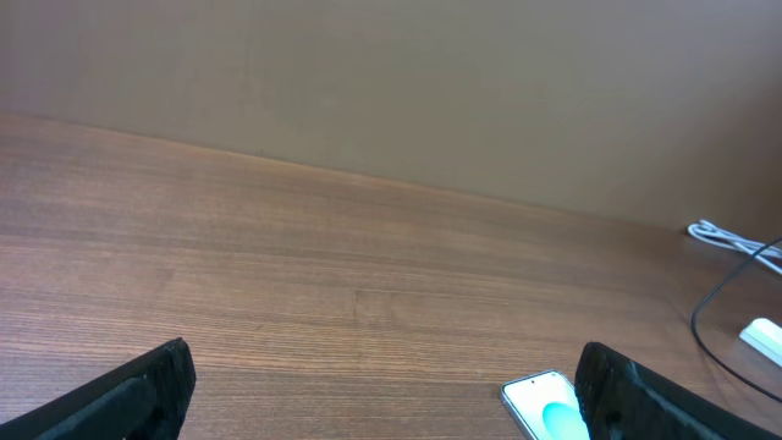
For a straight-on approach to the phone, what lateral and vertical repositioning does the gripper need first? Right 12.2 cm, down 20.0 cm.
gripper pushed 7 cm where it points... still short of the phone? Yes.
